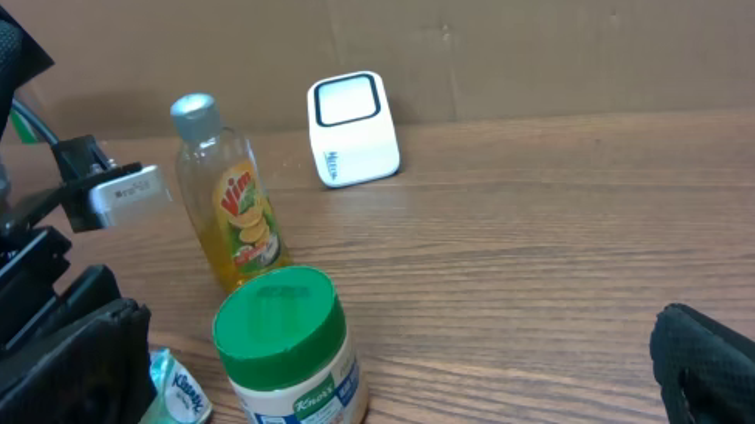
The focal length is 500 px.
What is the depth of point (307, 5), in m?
0.646
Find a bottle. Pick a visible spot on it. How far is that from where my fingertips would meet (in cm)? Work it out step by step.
Where the fingertips would meet: at (412, 327), depth ≈ 9.5 cm
Bottle: at (223, 192), depth ≈ 36.8 cm
Forward = object depth - fingertip depth = 36.8 - 9.5 = 27.3 cm
Right of the fingertips ≈ -13.9 cm
Down from the fingertips ≈ 0.2 cm
Distance = √(forward² + right² + down²) = √(27.3² + (-13.9)² + 0.2²) = 30.6 cm
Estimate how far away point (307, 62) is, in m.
0.685
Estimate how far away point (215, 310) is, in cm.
40.0
